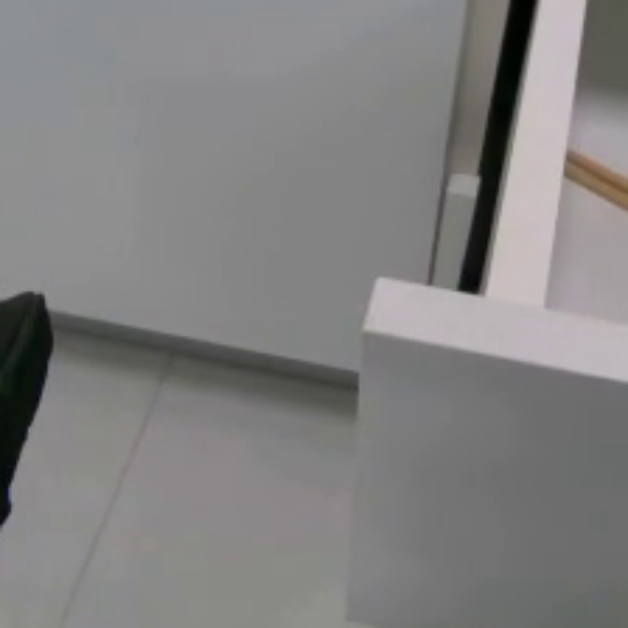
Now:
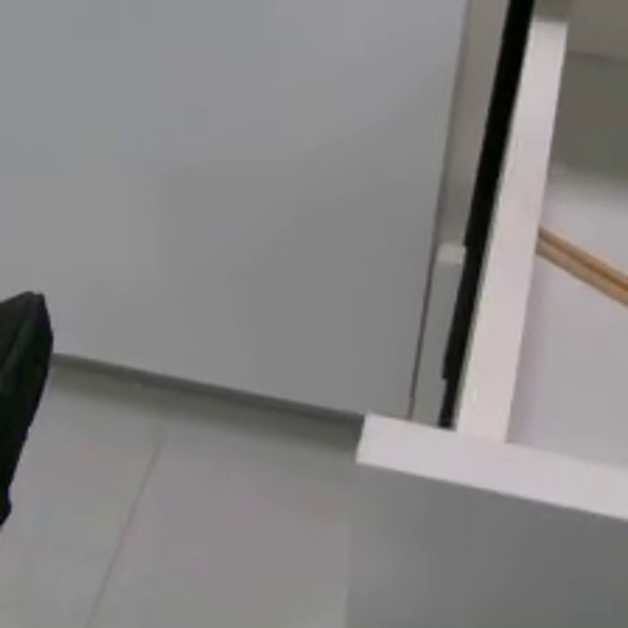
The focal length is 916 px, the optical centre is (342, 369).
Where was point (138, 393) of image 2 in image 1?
[131, 359]
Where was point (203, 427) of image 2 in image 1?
[198, 394]
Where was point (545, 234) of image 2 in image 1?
[574, 156]
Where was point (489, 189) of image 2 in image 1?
[508, 102]
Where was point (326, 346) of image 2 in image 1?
[329, 293]
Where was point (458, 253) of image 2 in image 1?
[471, 185]
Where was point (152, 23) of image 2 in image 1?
out of view
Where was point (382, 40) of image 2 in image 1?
out of view
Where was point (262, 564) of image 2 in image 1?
[260, 537]
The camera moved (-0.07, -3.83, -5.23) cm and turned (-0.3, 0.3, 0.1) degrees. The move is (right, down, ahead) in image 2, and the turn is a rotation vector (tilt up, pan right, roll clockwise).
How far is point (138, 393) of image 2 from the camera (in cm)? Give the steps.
Same point in image 1: (131, 359)
Lens distortion: small
Corrected for the turn = (131, 359) rotated by (0.3, -0.3, -0.1) degrees = (126, 355)
Shift in y = 355 - 393 = -38 px
Pixels from centre = 355 - 369 = -14 px
Depth = (focal length * move down - pixels from centre * move ahead) / shift = (916 * (-3.83) - (-14) * (-5.23)) / (-38) = (-3508.28 - 73.22) / (-38) = -3581.5 / (-38) = 94.2 cm
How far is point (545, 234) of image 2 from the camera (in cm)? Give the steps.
Same point in image 1: (574, 156)
Lens distortion: small
Corrected for the turn = (574, 156) rotated by (0.3, -0.3, -0.1) degrees = (569, 151)
Shift in y = 151 - 234 = -83 px
Pixels from centre = 151 - 369 = -218 px
Depth = (focal length * move down - pixels from centre * move ahead) / shift = (916 * (-3.83) - (-218) * (-5.23)) / (-83) = (-3508.28 - 1140.14) / (-83) = -4648.42 / (-83) = 56.0 cm
